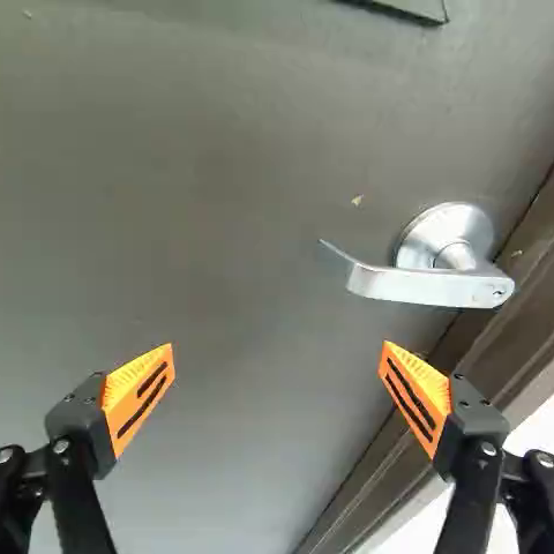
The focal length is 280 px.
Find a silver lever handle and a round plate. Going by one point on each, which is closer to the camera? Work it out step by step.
Silver lever handle: at (432, 274), depth ≈ 18.7 cm
Round plate: at (448, 224), depth ≈ 23.1 cm
Compare the depths: 18.7 < 23.1
Closer to the camera: silver lever handle
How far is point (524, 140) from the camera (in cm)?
20.7
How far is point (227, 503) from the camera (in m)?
0.52
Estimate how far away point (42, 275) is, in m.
0.24
